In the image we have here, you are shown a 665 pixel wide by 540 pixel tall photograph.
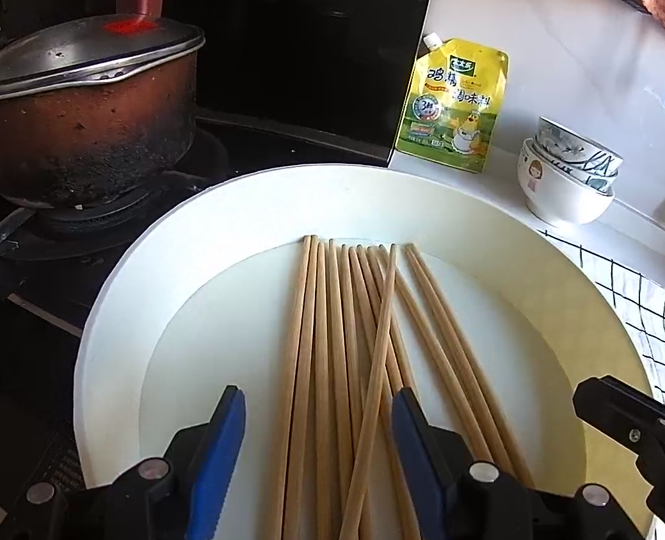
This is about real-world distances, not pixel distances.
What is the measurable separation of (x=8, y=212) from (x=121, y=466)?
0.703 ft

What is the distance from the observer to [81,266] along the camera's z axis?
9.13 inches

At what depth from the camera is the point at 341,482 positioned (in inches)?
6.17

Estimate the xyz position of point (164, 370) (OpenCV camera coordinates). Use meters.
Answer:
(-0.088, 0.051, 0.186)

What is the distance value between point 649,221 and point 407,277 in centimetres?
51.4

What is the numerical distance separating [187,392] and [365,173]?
0.180m

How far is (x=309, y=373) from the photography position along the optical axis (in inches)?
7.82

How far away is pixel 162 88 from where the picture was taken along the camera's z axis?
21.6 cm

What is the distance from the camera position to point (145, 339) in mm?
184

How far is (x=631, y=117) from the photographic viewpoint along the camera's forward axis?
1.341 ft

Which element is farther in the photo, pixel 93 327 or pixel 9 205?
pixel 9 205

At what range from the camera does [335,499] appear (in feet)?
0.497

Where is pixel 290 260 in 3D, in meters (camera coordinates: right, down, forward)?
(-0.028, -0.006, 0.264)

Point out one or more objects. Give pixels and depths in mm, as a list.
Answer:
- scorched red pot (82,125): 186 mm
- gas stove (18,277): 219 mm
- wooden chopsticks (352,412): 184 mm
- round cream basin (114,329): 149 mm

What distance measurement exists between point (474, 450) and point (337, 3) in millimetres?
450

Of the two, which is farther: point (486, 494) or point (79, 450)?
point (79, 450)

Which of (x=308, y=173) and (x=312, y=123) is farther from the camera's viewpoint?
(x=312, y=123)

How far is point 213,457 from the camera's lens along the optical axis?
81mm
